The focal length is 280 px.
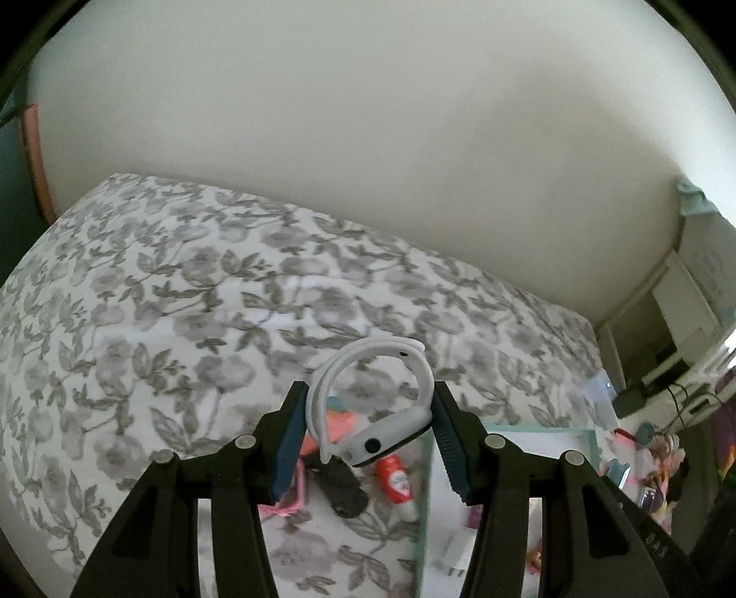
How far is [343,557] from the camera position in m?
0.193

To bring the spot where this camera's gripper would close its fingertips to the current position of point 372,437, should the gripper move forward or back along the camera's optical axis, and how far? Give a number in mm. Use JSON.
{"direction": "back", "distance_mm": 36}

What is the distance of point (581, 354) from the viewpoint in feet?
1.429

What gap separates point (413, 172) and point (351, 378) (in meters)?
0.344

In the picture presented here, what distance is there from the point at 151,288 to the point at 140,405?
170 mm

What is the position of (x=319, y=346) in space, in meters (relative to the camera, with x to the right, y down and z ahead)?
(-0.055, 0.035, 0.325)

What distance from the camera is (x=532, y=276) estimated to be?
0.510 m

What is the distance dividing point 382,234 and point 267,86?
1.139 feet

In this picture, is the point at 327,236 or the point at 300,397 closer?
the point at 300,397

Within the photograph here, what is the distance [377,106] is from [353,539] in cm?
56.2

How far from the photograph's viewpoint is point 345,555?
0.195 metres

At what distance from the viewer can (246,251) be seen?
1.268ft

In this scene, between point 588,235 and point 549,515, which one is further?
point 588,235

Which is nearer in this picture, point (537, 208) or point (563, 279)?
point (537, 208)

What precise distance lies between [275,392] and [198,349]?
0.105 metres

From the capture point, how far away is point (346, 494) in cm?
21.6

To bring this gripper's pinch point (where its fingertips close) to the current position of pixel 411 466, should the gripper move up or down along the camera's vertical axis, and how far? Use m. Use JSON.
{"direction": "down", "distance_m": 0.123}

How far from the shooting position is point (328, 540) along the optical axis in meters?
0.202

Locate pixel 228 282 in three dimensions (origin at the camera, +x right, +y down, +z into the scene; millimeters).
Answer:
(-186, -45, 347)

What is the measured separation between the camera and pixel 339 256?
1.388 ft

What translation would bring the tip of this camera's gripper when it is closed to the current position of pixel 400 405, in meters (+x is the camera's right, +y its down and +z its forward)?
(0.038, 0.066, 0.174)

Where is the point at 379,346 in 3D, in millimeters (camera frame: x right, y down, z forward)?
(6, 14, 128)

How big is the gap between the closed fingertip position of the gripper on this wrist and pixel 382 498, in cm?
18.3

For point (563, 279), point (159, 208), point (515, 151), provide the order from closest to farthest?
point (515, 151) → point (159, 208) → point (563, 279)

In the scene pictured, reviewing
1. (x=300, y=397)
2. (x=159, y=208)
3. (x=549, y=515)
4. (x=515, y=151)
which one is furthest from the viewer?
(x=159, y=208)

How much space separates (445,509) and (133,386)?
0.365 metres

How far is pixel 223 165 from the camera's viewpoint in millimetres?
458
